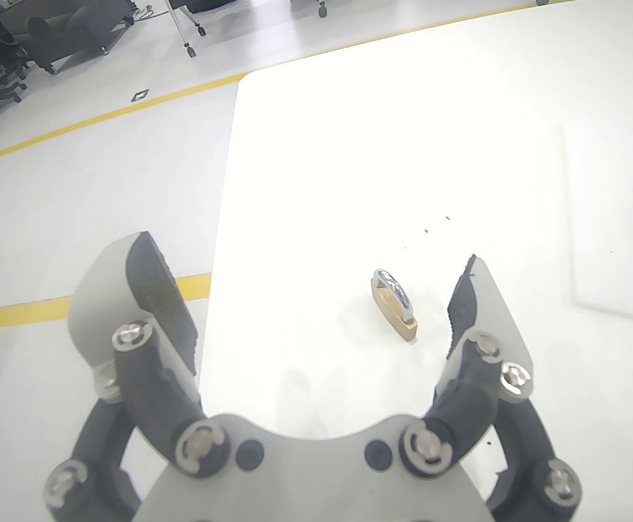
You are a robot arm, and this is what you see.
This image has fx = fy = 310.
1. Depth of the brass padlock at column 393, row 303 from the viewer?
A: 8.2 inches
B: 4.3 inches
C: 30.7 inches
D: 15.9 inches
A: 8.2 inches
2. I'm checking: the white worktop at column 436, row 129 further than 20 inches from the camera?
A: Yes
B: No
B: No
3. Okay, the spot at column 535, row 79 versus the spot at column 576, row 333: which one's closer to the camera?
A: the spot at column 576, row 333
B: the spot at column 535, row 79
A: the spot at column 576, row 333
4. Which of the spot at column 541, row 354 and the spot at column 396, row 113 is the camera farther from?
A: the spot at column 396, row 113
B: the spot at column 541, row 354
A: the spot at column 396, row 113
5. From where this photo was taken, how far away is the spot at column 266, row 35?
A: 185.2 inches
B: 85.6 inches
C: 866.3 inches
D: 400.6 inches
B: 85.6 inches
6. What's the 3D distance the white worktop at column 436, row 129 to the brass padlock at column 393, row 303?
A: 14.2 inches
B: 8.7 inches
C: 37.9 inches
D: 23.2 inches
B: 8.7 inches
